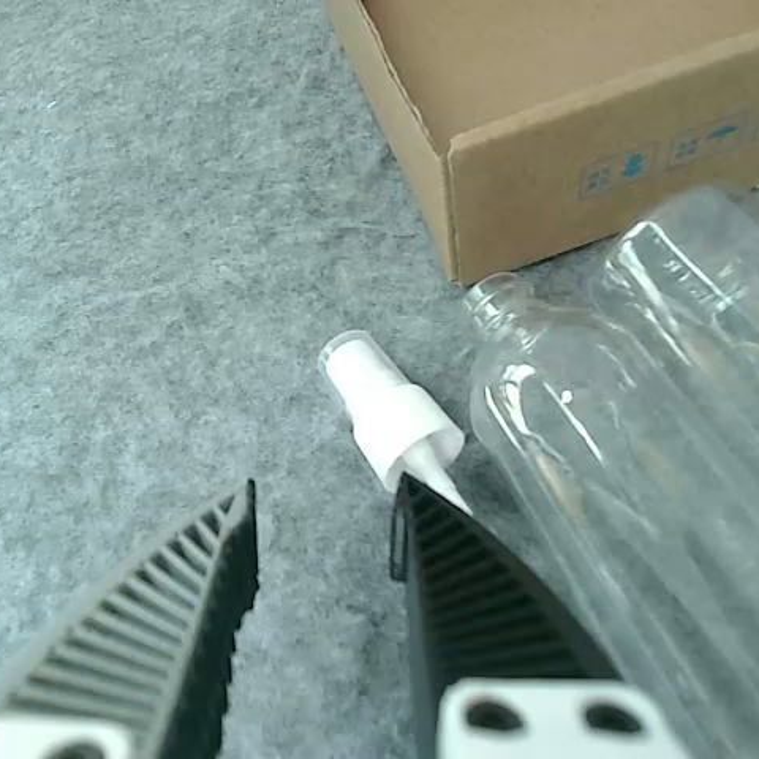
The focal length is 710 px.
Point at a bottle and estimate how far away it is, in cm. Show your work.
Pixel: (701, 592)
Opposite edges: (568, 584), (736, 458)
Apparent size = √((736 − 568)² + (584 − 458)²) = 210 px
Physical size ≈ 4.5 cm
Depth = focal length × physical size ÷ apparent size = 710 × 4.5 ÷ 210 = 15.2 cm
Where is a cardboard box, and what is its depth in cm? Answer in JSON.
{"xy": [543, 122], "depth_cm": 15.5}
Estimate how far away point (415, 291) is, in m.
0.215
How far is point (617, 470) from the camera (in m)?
0.158
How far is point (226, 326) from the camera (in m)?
0.229
